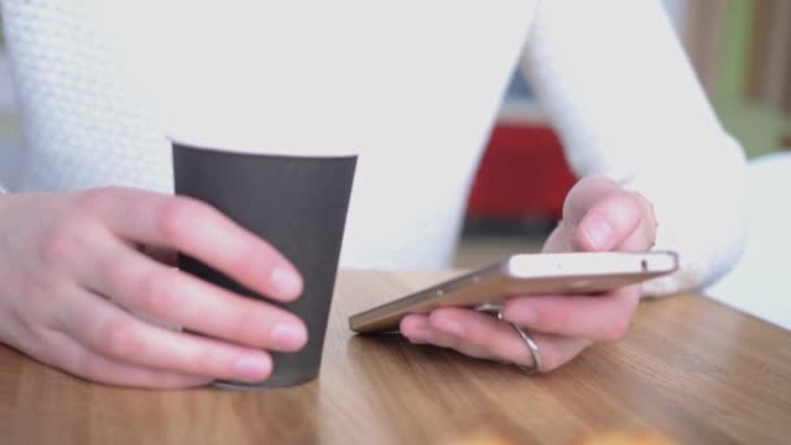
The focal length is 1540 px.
Measured from the camera, the white smartphone at (523, 283) is 51.8 cm away.
